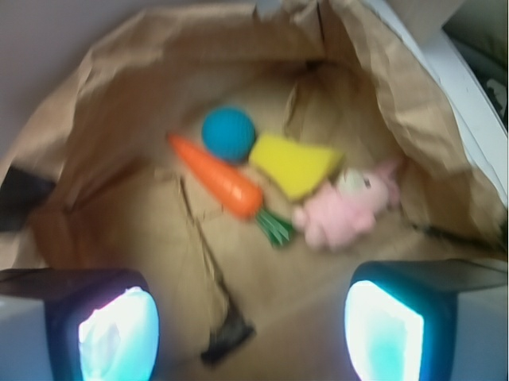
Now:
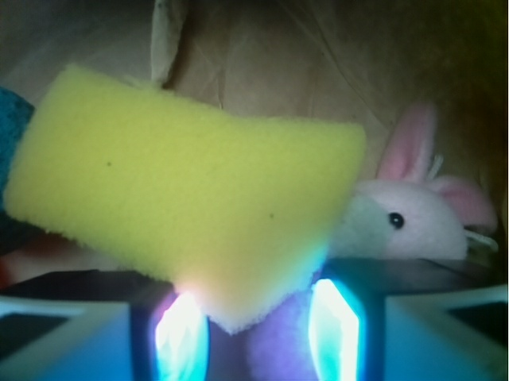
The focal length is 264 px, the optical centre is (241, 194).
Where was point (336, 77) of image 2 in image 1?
[346, 124]
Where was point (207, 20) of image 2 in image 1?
[302, 98]
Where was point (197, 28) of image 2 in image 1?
[298, 101]
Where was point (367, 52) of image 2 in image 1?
[360, 117]
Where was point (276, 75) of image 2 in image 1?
[323, 121]
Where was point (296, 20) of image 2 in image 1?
[335, 101]
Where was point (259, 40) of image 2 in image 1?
[320, 107]
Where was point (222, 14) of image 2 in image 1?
[308, 96]
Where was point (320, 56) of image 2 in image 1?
[341, 116]
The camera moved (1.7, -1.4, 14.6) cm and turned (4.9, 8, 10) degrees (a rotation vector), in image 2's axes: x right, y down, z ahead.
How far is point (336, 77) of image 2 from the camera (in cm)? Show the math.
Match in image 1: (346, 124)
Lens distortion: small
Without the rotation = (346, 124) rotated by (-4.9, -8, -10) degrees = (293, 137)
Parallax in y = 137 − 77 = 60 px
Pixels from centre = 137 − 194 = -57 px
Depth = (focal length × move down − pixels from centre × move ahead) ÷ parallax = (264 × (-1.4) − (-57) × 14.6) ÷ 60 = (-369.6 − (-832.2)) ÷ 60 = 462.6 ÷ 60 = 7.7 cm
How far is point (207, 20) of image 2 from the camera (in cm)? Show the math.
Match in image 1: (302, 98)
Lens distortion: too large to triangulate
Depth by eye ≈ 7.3 cm
